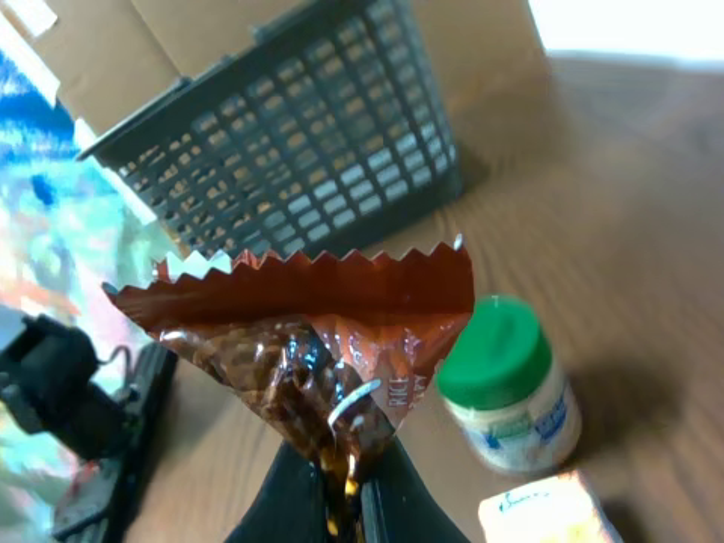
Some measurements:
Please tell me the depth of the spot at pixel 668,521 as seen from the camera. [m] about 0.239 meters
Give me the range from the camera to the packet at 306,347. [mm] about 86 millimeters
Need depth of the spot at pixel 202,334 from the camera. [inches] about 3.5 inches
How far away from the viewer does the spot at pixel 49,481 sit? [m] about 1.190 meters
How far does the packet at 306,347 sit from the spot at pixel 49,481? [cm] about 145.5 centimeters
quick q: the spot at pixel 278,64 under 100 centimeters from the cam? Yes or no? yes
